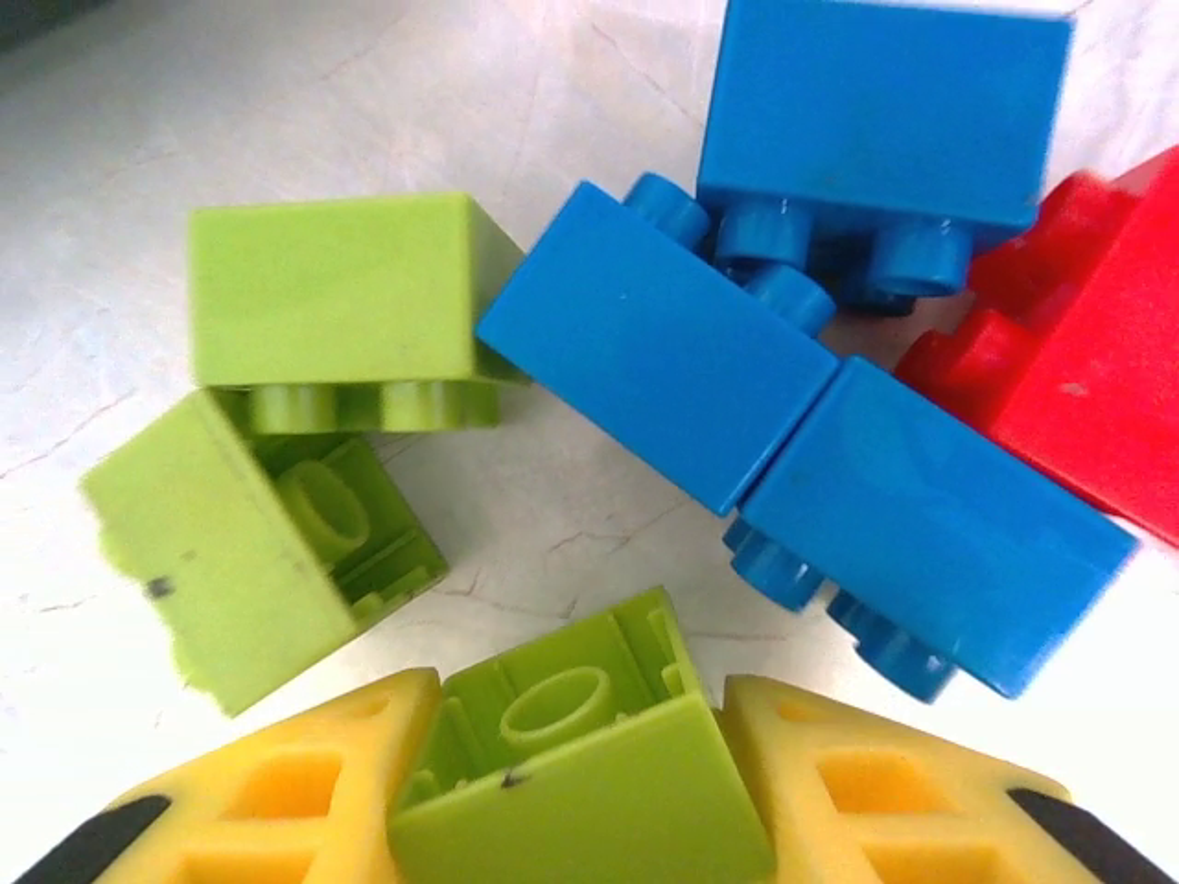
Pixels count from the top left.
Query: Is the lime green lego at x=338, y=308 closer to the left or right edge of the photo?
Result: left
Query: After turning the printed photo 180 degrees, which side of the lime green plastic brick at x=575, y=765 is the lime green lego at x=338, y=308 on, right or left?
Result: right
